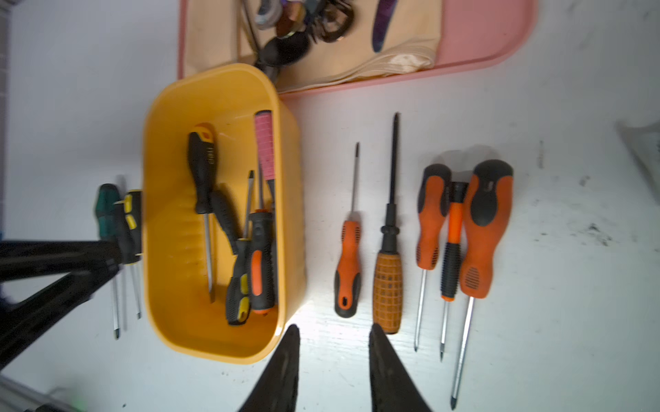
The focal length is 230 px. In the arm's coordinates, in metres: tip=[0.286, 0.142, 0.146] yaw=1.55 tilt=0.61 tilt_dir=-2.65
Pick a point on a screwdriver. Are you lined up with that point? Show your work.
Screwdriver: at (489, 198)
Where the gripper would land if lowered vertically: (374, 272)
Gap right in the image ≈ 0.087 m
Gap up in the image ≈ 0.060 m
Image right, in the arm's axes = (cos(yaw), sin(yaw)) = (cos(1.55), sin(1.55)) = (0.021, 1.000)
Image up, in the arm's axes = (-sin(yaw), cos(yaw)) = (-1.000, 0.021)
Move = gap right × image right + gap up × image up = 0.087 × (0.021, 1.000) + 0.060 × (-1.000, 0.021) = (-0.058, 0.088) m
Goal = tip + move = (0.286, 0.142) + (-0.058, 0.088) = (0.228, 0.230) m
Length of the move = √((-0.058)² + 0.088²) = 0.105 m
Lined up (within 0.02 m)? 0.105 ≥ 0.02, so no
